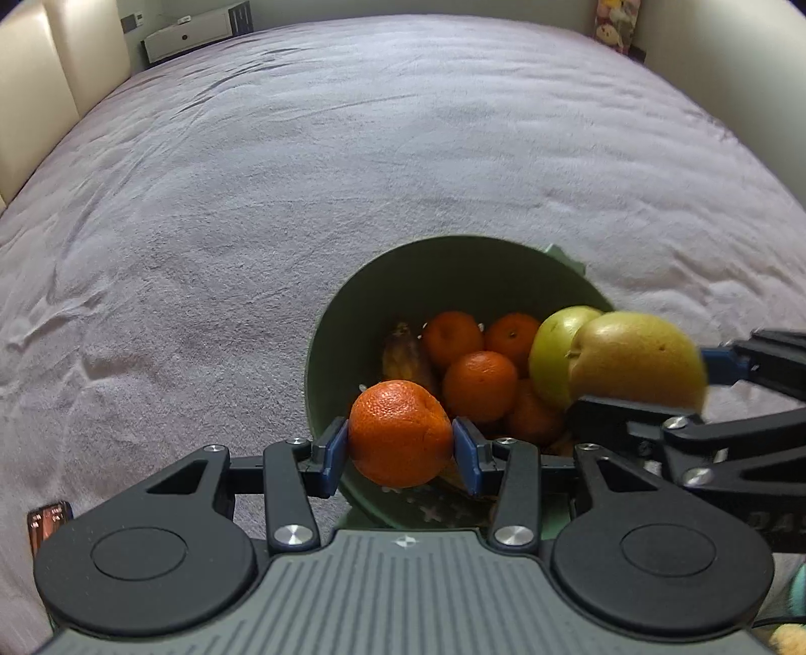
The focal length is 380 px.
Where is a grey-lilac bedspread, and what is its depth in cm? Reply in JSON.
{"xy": [353, 177], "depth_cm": 39.2}
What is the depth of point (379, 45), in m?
0.727
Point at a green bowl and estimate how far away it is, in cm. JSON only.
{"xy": [444, 267], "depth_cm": 24.0}
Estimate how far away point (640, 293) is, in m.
0.300
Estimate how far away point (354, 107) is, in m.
0.502
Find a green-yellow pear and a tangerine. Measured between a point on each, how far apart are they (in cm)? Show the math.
Green-yellow pear: pixel (552, 353), depth ≈ 18.6 cm
Tangerine: pixel (401, 434), depth ≈ 12.8 cm
Difference in the image plane ≈ 8.2 cm
Depth difference = 18.6 − 12.8 = 5.8 cm
Straight-line distance = √(difference in the image plane² + depth difference²) = √(8.2² + 5.8²) = 10.0 cm
